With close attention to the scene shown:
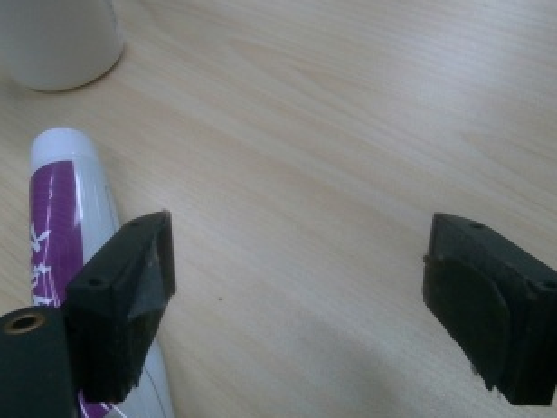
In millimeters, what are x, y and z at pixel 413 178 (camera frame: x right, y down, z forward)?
(61, -14, 181)

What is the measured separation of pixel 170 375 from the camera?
0.14 meters

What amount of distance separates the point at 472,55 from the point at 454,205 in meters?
0.11

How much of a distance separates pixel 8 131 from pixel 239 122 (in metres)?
0.13

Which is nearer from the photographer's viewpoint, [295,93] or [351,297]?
[351,297]

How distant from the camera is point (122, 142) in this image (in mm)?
199

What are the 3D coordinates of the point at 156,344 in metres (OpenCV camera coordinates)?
(-0.043, 0.048, 0.137)

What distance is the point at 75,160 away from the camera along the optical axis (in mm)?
156

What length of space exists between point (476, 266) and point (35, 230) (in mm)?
137

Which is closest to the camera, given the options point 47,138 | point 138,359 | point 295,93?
point 138,359

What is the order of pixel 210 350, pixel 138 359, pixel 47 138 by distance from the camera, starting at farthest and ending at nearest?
pixel 47 138 > pixel 210 350 > pixel 138 359

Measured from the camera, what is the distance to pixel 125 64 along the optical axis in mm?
235

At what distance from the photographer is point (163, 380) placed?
5.04 inches

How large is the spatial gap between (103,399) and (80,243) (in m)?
0.08

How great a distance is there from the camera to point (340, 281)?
154mm

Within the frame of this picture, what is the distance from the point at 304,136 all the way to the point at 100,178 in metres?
0.10

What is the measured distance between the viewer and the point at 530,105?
20.4cm

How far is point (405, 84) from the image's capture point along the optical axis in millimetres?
216

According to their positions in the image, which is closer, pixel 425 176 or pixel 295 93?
pixel 425 176

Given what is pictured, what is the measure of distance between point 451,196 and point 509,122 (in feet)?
0.19

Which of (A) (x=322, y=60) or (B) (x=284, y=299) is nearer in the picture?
(B) (x=284, y=299)

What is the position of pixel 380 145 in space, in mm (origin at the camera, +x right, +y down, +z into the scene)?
(49, -31, 192)

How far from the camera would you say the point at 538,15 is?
24.8cm
